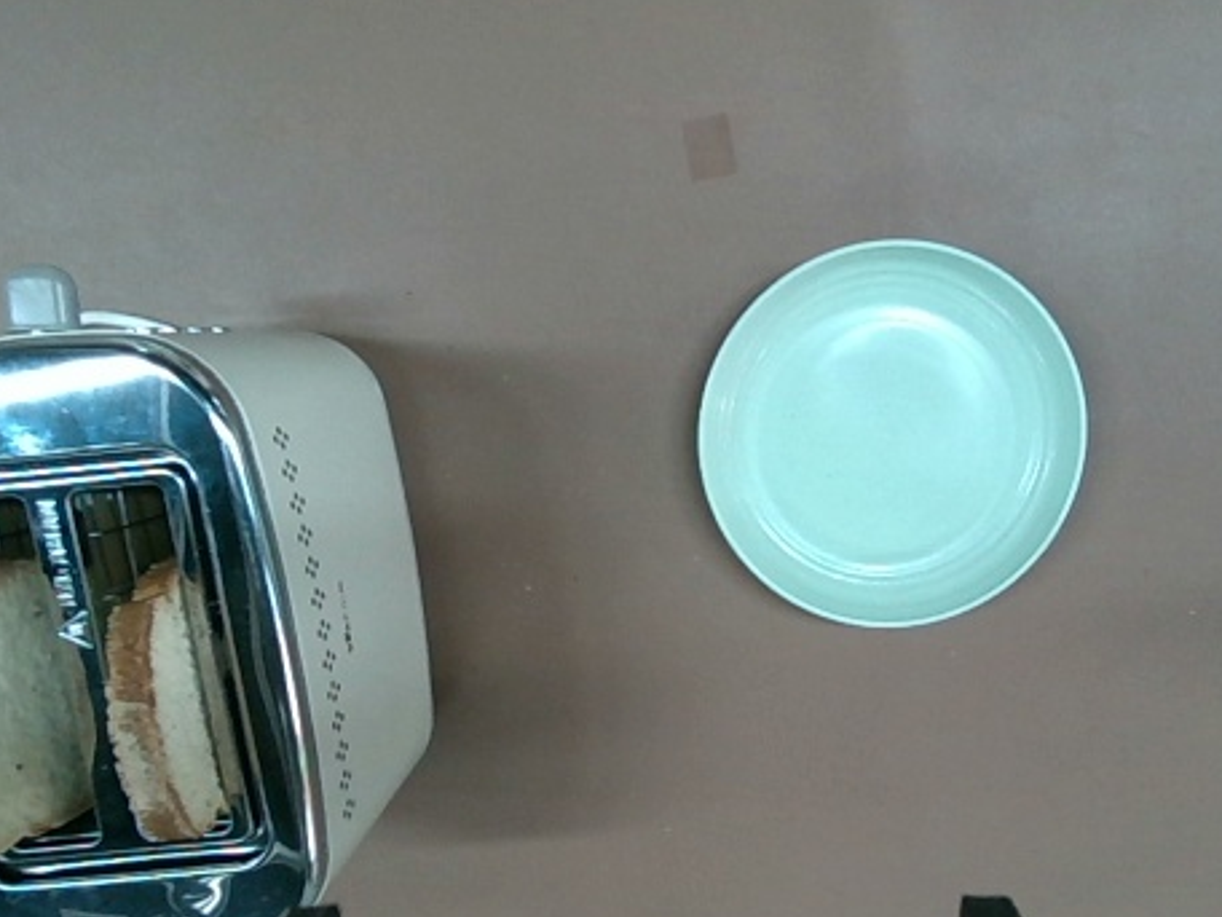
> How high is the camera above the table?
It's 55.3 centimetres up.
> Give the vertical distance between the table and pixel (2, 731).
Its height is 19.3 centimetres.
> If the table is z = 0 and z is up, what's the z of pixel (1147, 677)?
Its height is 0.0 centimetres.
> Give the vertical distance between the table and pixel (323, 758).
It's 16.6 centimetres up.
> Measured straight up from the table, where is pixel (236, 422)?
Its height is 17.4 centimetres.
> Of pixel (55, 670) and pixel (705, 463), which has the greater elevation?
It's pixel (55, 670).
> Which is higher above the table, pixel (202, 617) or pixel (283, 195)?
It's pixel (202, 617).
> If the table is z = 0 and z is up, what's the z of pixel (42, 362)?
It's 18.1 centimetres up.
